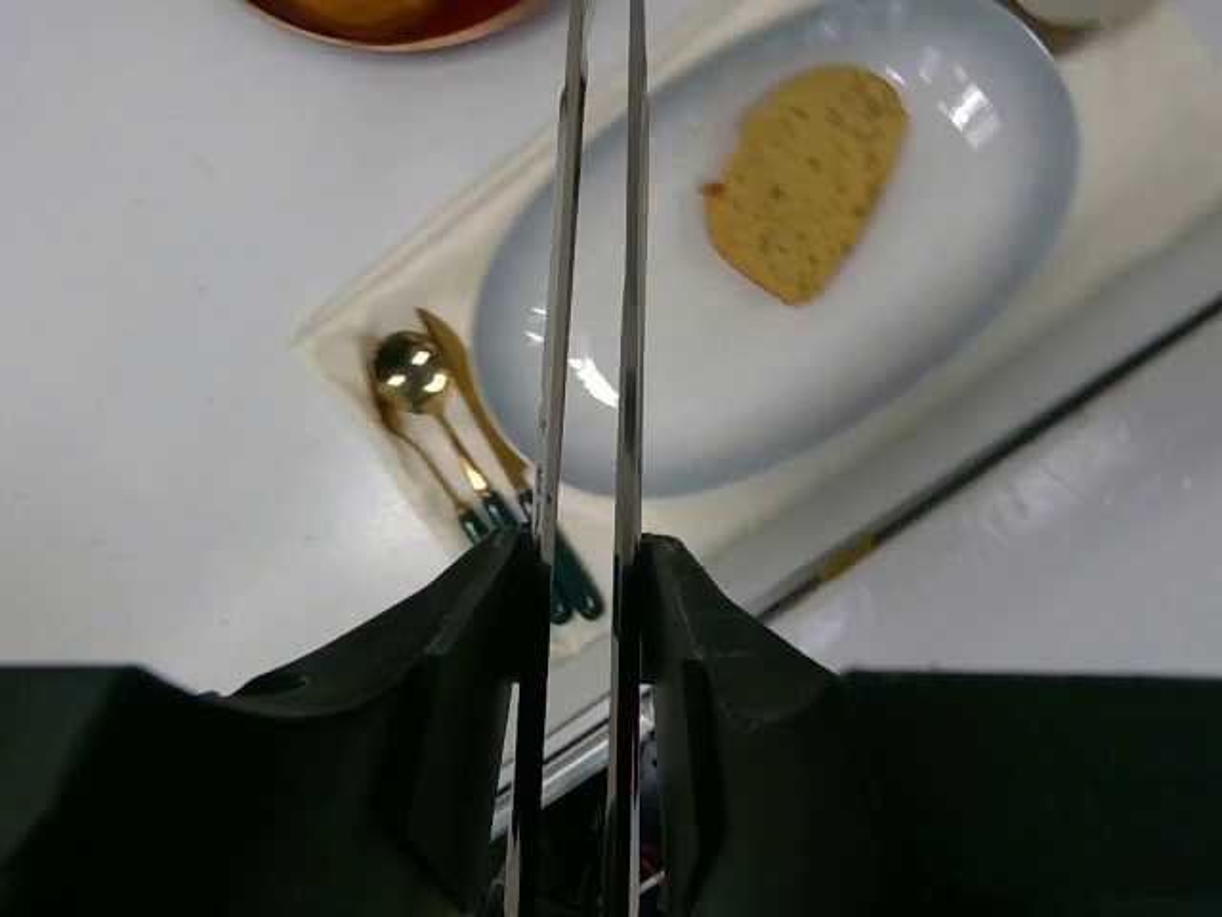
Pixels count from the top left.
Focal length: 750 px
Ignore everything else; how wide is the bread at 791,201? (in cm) Looks like 7.4 centimetres.
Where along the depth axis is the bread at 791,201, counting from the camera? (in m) The camera is 0.366 metres from the bread at 791,201.
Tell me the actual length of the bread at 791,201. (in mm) around 111 millimetres
